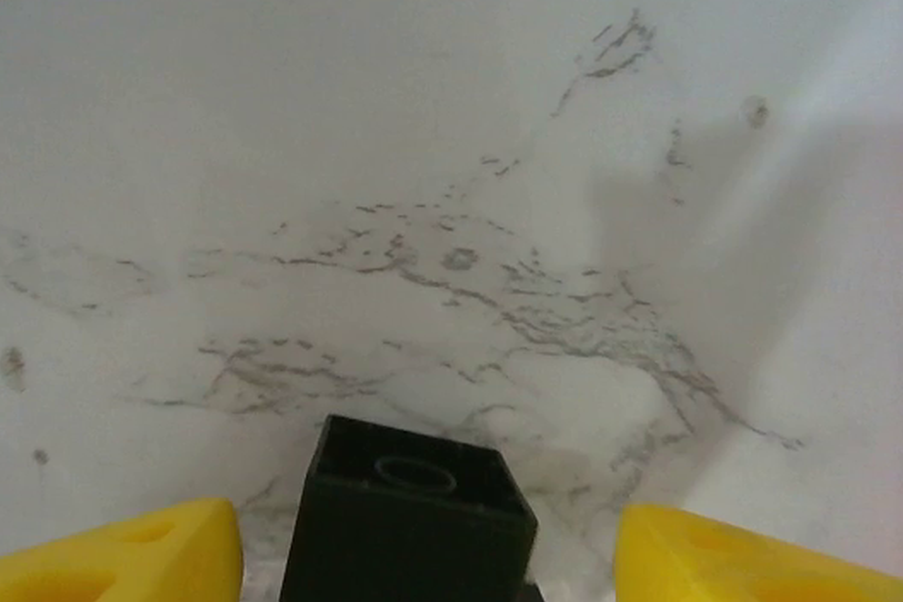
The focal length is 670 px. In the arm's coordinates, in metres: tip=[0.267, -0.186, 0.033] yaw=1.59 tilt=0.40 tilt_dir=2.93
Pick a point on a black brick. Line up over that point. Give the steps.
Black brick: pixel (411, 519)
Spot straight below the gripper: (428, 535)
Offset right in the picture ≈ -0.003 m
Offset up in the picture ≈ 0.005 m
Picture right, in the arm's axes = (cos(yaw), sin(yaw)) = (cos(1.59), sin(1.59)) = (-0.019, 1.000)
Picture up, in the arm's axes = (-sin(yaw), cos(yaw)) = (-1.000, -0.019)
Move = offset right × picture right + offset up × picture up = -0.003 × (-0.019, 1.000) + 0.005 × (-1.000, -0.019) = (-0.005, -0.003) m
Goal = tip + move = (0.267, -0.186) + (-0.005, -0.003) = (0.262, -0.189) m
Distance to move = √((-0.005)² + (-0.003)²) = 0.006 m
Lined up already (within 0.02 m)? 0.006 < 0.02, so yes
